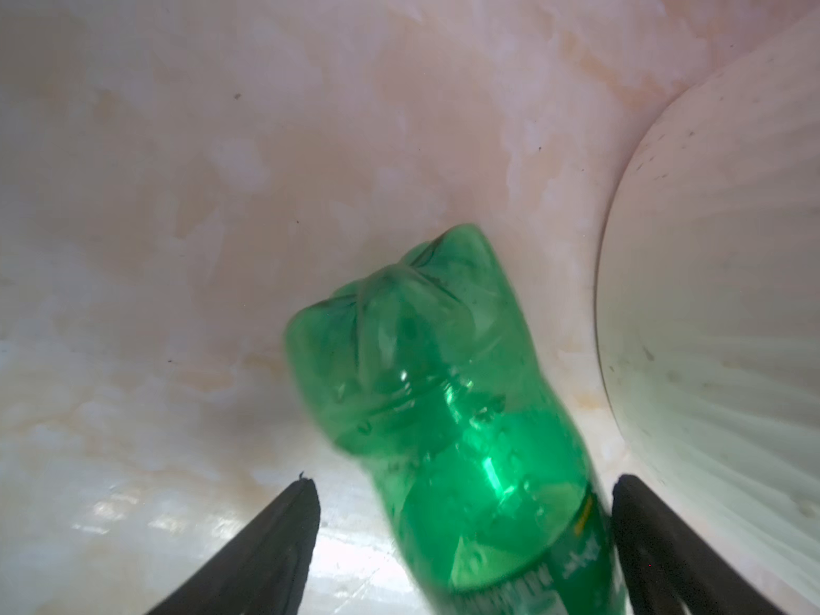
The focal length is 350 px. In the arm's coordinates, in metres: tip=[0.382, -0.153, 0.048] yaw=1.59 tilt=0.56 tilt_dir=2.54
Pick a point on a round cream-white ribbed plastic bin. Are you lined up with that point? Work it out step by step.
Round cream-white ribbed plastic bin: pixel (768, 326)
Where the gripper would land: (458, 503)
Gap right in the picture: about 0.071 m
Gap up in the picture: about 0.045 m
Picture right, in the arm's axes = (cos(yaw), sin(yaw)) = (cos(1.59), sin(1.59)) = (-0.019, 1.000)
Picture up, in the arm's axes = (-sin(yaw), cos(yaw)) = (-1.000, -0.019)
Move = gap right * picture right + gap up * picture up = 0.071 * (-0.019, 1.000) + 0.045 * (-1.000, -0.019) = (-0.046, 0.070) m
Target = tip + move = (0.382, -0.153) + (-0.046, 0.070) = (0.336, -0.083) m
Distance to move = sqrt((-0.046)^2 + 0.070^2) = 0.084 m
Lined up (within 0.02 m)? 0.084 >= 0.02, so no
